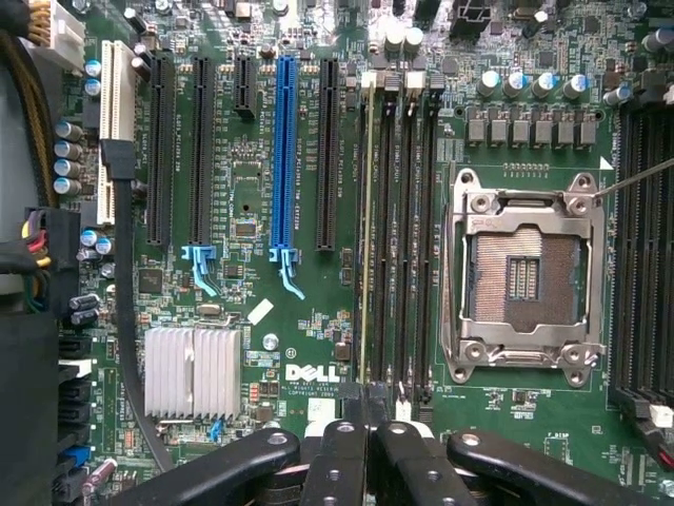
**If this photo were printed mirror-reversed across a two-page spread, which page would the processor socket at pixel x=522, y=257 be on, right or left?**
Left.

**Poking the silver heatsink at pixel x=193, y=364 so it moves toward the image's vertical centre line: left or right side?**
Left.

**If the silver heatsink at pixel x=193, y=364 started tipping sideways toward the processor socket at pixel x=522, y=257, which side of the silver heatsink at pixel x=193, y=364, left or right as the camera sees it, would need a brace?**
Right.

